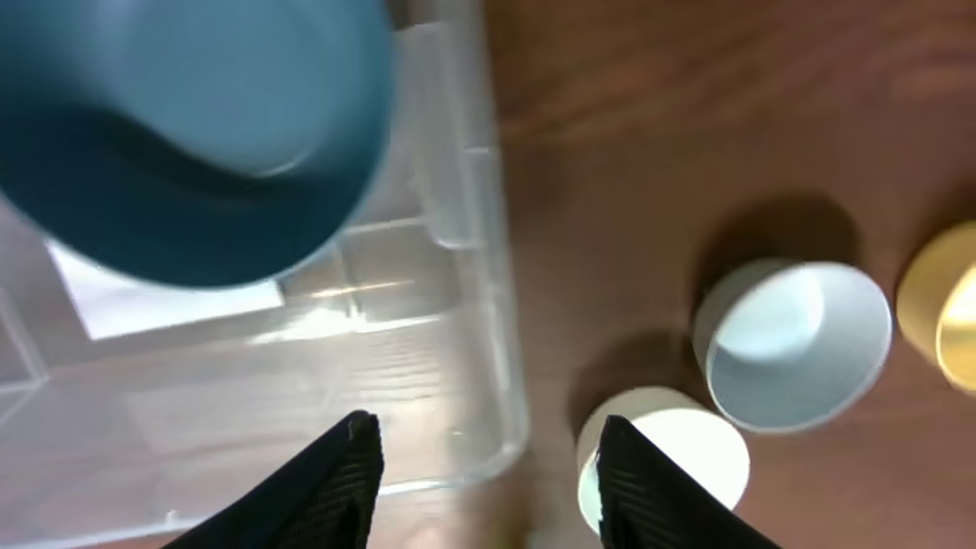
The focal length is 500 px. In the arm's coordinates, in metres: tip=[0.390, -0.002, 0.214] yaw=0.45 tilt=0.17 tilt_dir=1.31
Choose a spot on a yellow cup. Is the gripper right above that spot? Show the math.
Yellow cup: at (937, 290)
Going straight down, the gripper lands at: (446, 221)
Gap right in the picture: about 0.313 m
Gap up in the picture: about -0.041 m
Picture right, in the arm's axes = (cos(yaw), sin(yaw)) = (cos(0.45), sin(0.45)) = (0.900, 0.435)
Picture up, in the arm's axes = (-sin(yaw), cos(yaw)) = (-0.435, 0.900)
Move = gap right * picture right + gap up * picture up = 0.313 * (0.900, 0.435) + (-0.041) * (-0.435, 0.900) = (0.300, 0.099) m
Target = tip + move = (0.390, -0.002) + (0.300, 0.099) = (0.690, 0.097) m
Length of the move = sqrt(0.300^2 + 0.099^2) = 0.316 m
Lined up (within 0.02 m)? 0.316 >= 0.02, so no
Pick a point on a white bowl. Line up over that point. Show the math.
White bowl: at (790, 342)
Going straight down, the gripper lands at: (446, 221)
Gap right in the picture: about 0.248 m
Gap up in the picture: about -0.092 m
Picture right, in the arm's axes = (cos(yaw), sin(yaw)) = (cos(0.45), sin(0.45)) = (0.900, 0.435)
Picture up, in the arm's axes = (-sin(yaw), cos(yaw)) = (-0.435, 0.900)
Move = gap right * picture right + gap up * picture up = 0.248 * (0.900, 0.435) + (-0.092) * (-0.435, 0.900) = (0.263, 0.025) m
Target = tip + move = (0.390, -0.002) + (0.263, 0.025) = (0.653, 0.023) m
Length of the move = sqrt(0.263^2 + 0.025^2) = 0.264 m
Lined up to begin with (within 0.02 m)? 0.264 >= 0.02, so no
